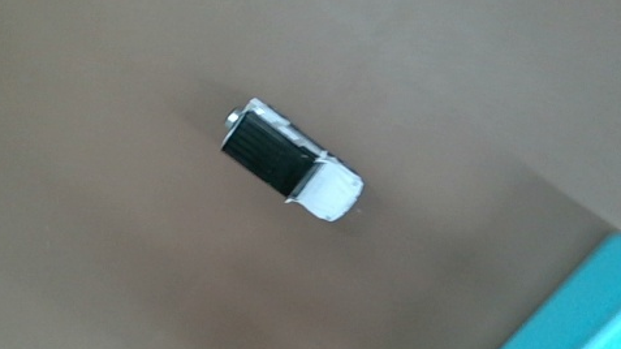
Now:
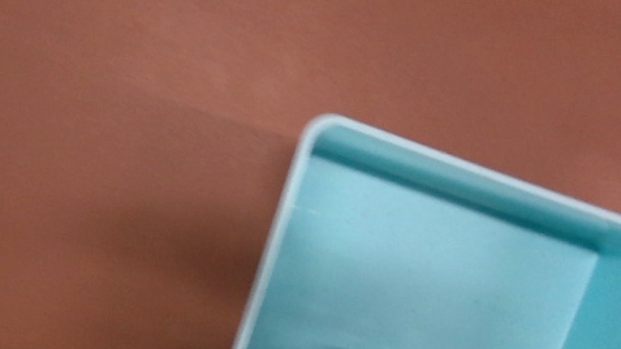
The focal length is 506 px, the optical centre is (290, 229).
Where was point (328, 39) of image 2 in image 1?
out of view
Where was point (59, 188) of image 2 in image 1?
[435, 206]
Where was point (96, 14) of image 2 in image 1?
[513, 100]
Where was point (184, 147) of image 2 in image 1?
[531, 206]
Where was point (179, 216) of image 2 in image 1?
[506, 249]
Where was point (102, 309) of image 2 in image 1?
[428, 290]
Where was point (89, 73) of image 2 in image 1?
[490, 137]
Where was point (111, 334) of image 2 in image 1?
[427, 307]
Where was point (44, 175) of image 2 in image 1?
[430, 194]
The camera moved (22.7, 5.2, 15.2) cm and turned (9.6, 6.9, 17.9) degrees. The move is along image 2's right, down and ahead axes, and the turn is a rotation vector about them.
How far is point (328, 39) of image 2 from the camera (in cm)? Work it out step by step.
Match in image 1: out of view, so can't triangulate
Depth ≈ 32.4 cm
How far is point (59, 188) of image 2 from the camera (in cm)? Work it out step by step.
Match in image 1: (435, 206)
Lens distortion: small
Corrected for the turn = (435, 206) rotated by (-9.6, -6.9, -17.9) degrees = (371, 256)
Parallax in x = 371 − 59 = 312 px
Pixels from centre = 371 − 290 = 81 px
Depth = (focal length × move right − pixels from centre × move ahead) ÷ parallax = (506 × 22.7 − 81 × 15.2) ÷ 312 = (11486.2 − 1231.2) ÷ 312 = 10255 ÷ 312 = 32.9 cm
